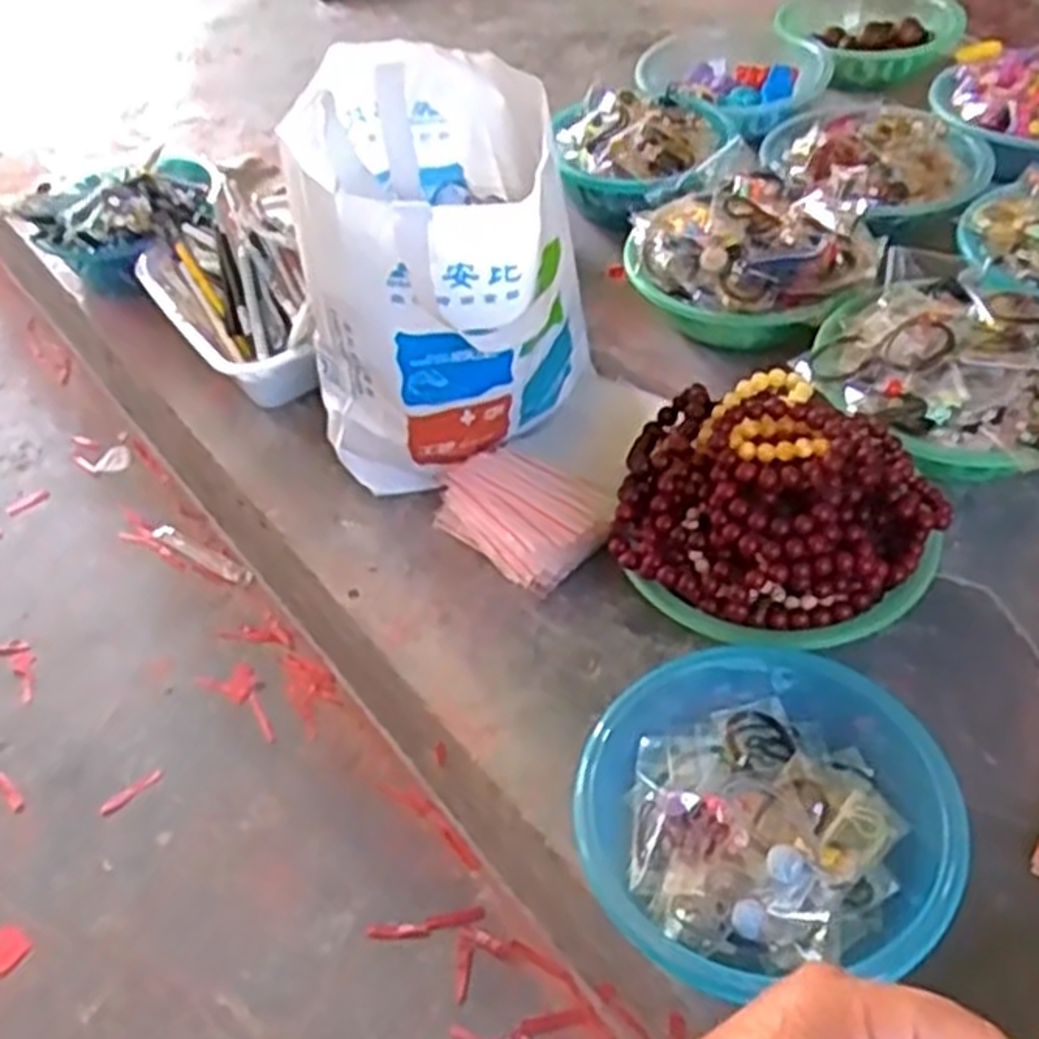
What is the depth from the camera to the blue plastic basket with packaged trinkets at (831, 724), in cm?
66.3
